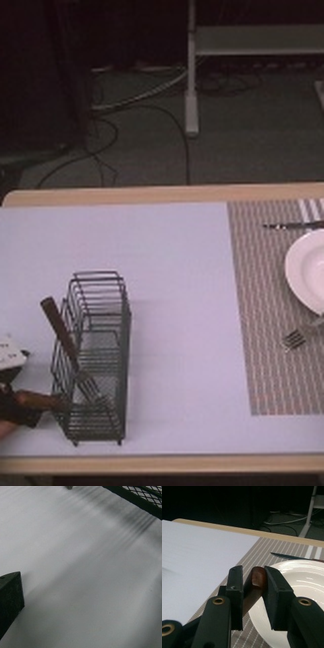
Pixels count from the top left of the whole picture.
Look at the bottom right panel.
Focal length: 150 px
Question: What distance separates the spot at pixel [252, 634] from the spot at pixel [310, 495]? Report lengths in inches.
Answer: 91.9 in

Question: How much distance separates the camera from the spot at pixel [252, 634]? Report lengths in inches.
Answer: 9.7 in

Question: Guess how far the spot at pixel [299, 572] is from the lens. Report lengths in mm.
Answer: 311 mm

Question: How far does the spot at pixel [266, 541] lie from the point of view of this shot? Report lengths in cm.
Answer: 46.6 cm

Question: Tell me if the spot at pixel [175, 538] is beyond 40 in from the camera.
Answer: no

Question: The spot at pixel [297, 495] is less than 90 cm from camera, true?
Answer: no

